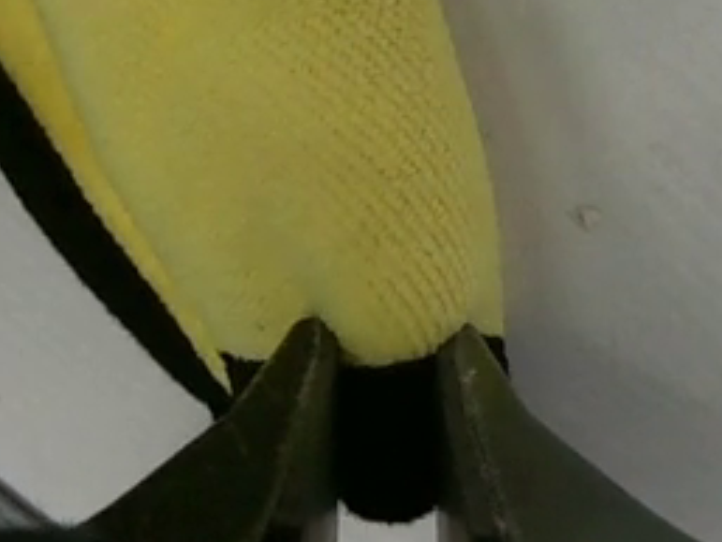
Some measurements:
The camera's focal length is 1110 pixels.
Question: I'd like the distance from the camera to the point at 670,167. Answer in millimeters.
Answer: ~154mm

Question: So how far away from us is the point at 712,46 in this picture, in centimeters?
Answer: ~14.6cm

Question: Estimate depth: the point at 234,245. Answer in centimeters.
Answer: ~14.1cm

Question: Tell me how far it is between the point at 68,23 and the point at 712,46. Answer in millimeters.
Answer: ~84mm

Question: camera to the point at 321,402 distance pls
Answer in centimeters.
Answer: ~11.8cm

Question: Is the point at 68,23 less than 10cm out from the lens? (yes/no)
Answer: no

